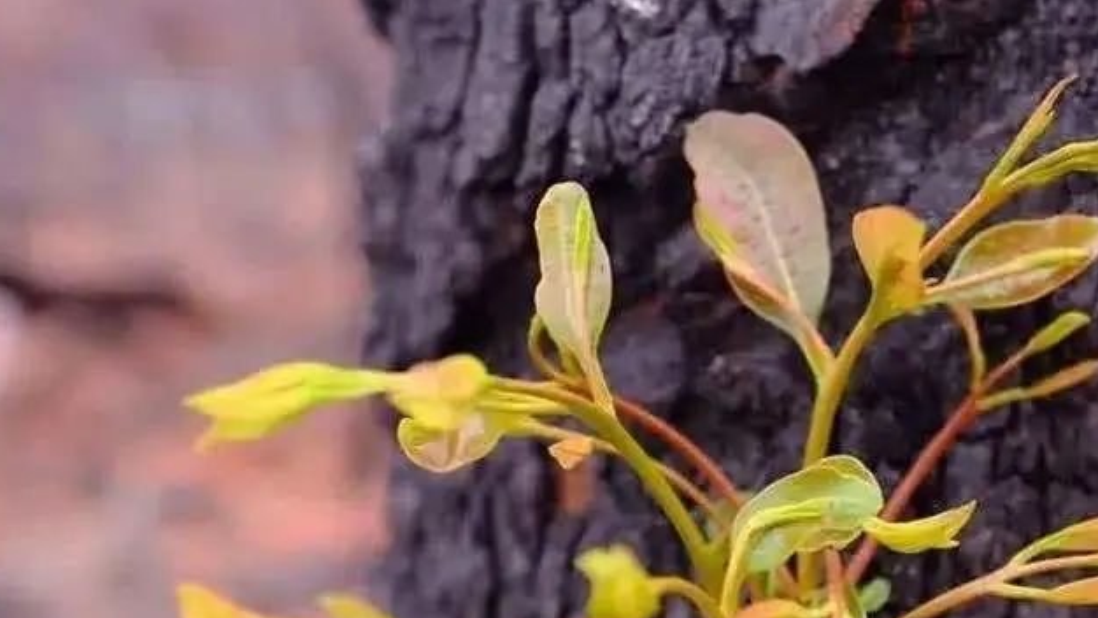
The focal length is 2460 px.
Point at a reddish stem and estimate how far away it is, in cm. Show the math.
Pixel: (916, 480)
Opposite edges: (846, 580), (977, 394)
Size in pixels = √((977 - 846)² + (580 - 394)²) = 228 px
Real size ≈ 3.0 cm
Depth = focal length · real size / size in pixels = 2460 · 3.0 / 228 = 32.4 cm
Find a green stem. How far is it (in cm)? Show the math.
Pixel: (839, 381)
Opposite edges: (802, 466), (876, 294)
Size in pixels = √((876 - 802)² + (466 - 294)²) = 187 px
Real size ≈ 2.3 cm
Depth = focal length · real size / size in pixels = 2460 · 2.3 / 187 = 30.3 cm
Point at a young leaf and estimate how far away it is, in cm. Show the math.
Pixel: (574, 281)
Opposite edges: (560, 181), (598, 402)
Size in pixels = √((598 - 560)² + (402 - 181)²) = 224 px
Real size ≈ 2.6 cm
Depth = focal length · real size / size in pixels = 2460 · 2.6 / 224 = 28.6 cm
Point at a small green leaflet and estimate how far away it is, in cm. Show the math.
Pixel: (763, 220)
Opposite edges: (721, 111), (819, 366)
Size in pixels = √((819 - 721)² + (366 - 111)²) = 273 px
Real size ≈ 3.5 cm
Depth = focal length · real size / size in pixels = 2460 · 3.5 / 273 = 31.5 cm
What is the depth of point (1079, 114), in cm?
33.1
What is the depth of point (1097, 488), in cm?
34.9
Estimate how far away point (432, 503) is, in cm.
38.9
